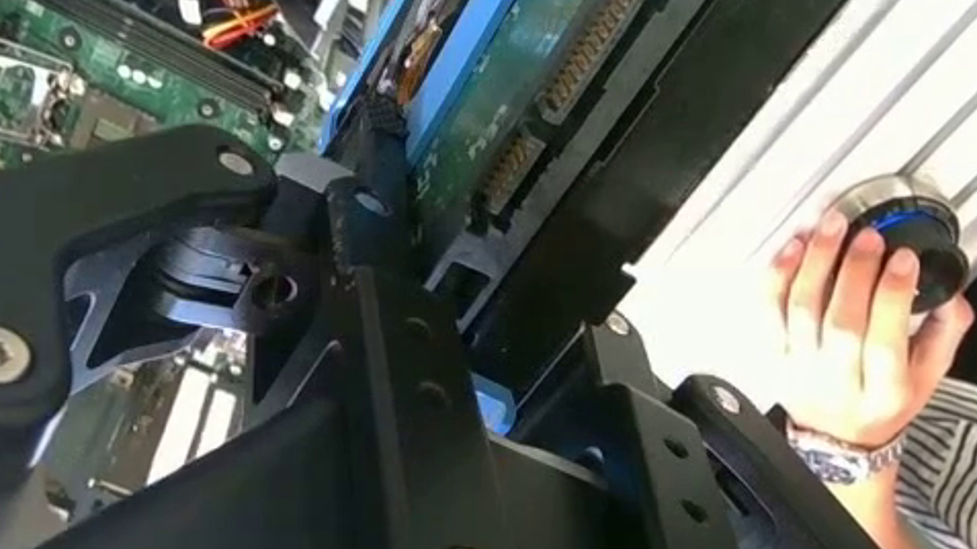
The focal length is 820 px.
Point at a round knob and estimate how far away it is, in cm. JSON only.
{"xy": [908, 209], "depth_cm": 43.4}
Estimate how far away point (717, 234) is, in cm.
47.4
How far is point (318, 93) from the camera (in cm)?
41.5
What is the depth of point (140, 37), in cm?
39.5
